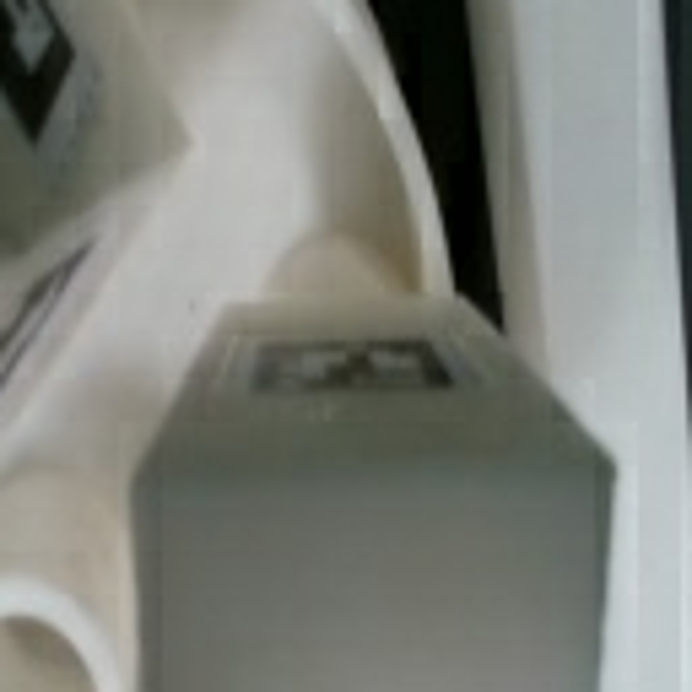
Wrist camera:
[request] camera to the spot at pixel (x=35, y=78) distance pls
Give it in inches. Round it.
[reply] 3 inches
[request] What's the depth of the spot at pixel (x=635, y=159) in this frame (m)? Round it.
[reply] 0.12 metres
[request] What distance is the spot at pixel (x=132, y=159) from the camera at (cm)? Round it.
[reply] 10 centimetres
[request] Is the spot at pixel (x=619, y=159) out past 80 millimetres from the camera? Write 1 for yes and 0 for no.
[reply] 1
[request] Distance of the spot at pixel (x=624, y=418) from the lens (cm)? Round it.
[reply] 13 centimetres
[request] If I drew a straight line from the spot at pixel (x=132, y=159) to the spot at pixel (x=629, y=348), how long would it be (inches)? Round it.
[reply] 3 inches
